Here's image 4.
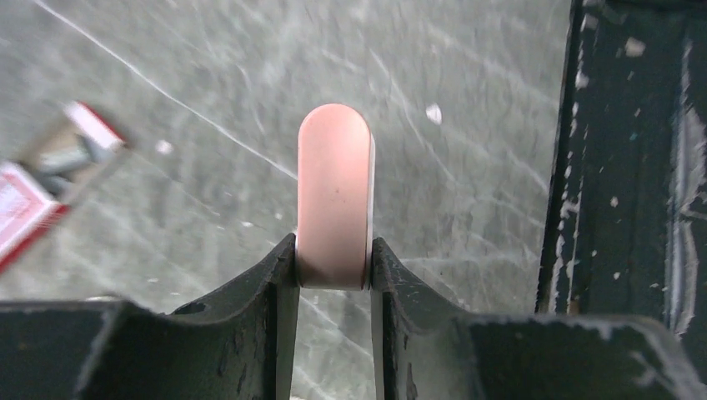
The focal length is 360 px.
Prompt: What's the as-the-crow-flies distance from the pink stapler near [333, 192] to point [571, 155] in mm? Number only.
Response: 166

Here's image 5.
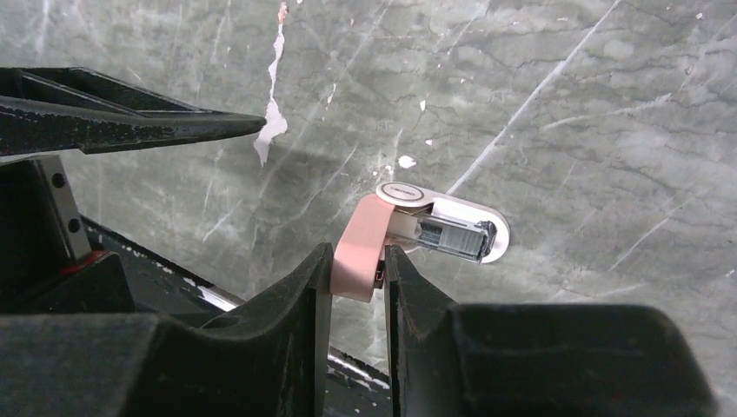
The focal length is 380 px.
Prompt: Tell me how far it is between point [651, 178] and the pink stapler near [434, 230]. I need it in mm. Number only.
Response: 91

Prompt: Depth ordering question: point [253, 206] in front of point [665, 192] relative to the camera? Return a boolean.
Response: false

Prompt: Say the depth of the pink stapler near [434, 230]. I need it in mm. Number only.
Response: 165

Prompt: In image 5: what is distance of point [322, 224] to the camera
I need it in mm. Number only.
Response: 221

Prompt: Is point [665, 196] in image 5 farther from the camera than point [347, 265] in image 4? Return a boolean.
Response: true

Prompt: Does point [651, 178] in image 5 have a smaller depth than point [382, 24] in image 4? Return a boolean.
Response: true

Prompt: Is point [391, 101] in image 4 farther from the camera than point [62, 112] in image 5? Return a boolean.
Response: true

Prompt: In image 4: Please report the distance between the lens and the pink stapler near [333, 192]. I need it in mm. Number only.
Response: 112

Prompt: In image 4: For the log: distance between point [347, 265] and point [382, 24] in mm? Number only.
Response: 172

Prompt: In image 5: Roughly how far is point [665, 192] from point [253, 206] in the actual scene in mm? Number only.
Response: 212

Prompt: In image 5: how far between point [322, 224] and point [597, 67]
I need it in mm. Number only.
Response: 154

